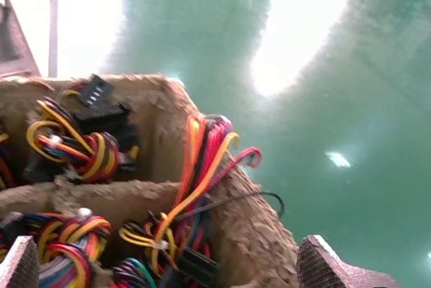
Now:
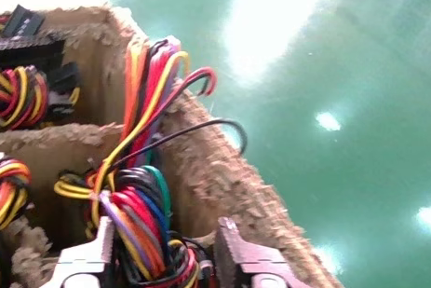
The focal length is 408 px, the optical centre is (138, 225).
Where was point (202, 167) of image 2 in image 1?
[245, 226]
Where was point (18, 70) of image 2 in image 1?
[97, 136]
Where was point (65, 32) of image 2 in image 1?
[128, 97]
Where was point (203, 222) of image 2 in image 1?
[242, 271]
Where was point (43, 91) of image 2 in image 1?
[115, 153]
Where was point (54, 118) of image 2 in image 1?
[119, 173]
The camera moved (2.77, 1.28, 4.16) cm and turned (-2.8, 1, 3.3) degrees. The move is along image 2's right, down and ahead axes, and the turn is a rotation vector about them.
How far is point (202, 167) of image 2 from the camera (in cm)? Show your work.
Same point in image 1: (245, 226)
Lens distortion: small
With the camera's turn undone = (245, 226) rotated by (2.8, -1, -3.3) degrees = (237, 200)
Parallax in x = 237 − 202 = 35 px
Pixels from centre = 237 − 138 = 99 px
Depth = (focal length × move right − pixels from centre × move ahead) ÷ parallax = (408 × 2.77 − 99 × 4.16) ÷ 35 = (1130.16 − 411.84) ÷ 35 = 718.32 ÷ 35 = 20.5 cm
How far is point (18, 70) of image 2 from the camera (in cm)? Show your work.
Same point in image 1: (97, 136)
Lens distortion: small
With the camera's turn undone = (97, 136) rotated by (2.8, -1, -3.3) degrees = (84, 117)
Parallax in x = 84 − 18 = 66 px
Pixels from centre = 84 − 138 = -54 px
Depth = (focal length × move right − pixels from centre × move ahead) ÷ parallax = (408 × 2.77 − (-54) × 4.16) ÷ 66 = (1130.16 − (-224.64)) ÷ 66 = 1354.8 ÷ 66 = 20.5 cm
